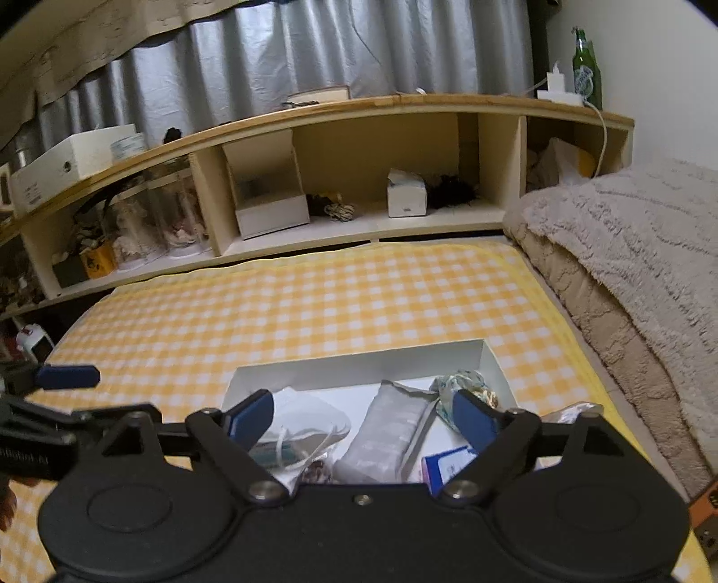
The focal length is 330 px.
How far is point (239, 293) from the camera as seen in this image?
24.23 inches

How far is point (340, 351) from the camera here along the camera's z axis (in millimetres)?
475

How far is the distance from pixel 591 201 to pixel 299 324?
51.0 centimetres

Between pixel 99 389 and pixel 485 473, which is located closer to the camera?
pixel 485 473

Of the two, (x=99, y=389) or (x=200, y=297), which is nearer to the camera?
(x=99, y=389)

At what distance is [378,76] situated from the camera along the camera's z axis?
0.773 meters

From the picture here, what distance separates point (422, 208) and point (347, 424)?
554 millimetres

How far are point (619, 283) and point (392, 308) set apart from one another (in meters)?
0.351

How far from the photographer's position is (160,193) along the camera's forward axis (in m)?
0.732

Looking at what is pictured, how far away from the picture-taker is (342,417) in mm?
378

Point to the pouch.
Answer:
[462,386]

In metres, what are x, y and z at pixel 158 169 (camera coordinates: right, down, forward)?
(-0.501, -0.344, 0.639)

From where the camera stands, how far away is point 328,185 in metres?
0.870

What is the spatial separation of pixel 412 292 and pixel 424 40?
762 mm

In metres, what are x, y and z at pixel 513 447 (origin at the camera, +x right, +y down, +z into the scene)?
(0.035, 0.033, 0.070)

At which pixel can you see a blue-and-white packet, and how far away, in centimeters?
(449, 466), 26.5 centimeters

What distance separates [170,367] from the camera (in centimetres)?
47.4

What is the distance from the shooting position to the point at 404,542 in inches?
1.70

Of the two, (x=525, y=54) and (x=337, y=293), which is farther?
(x=525, y=54)
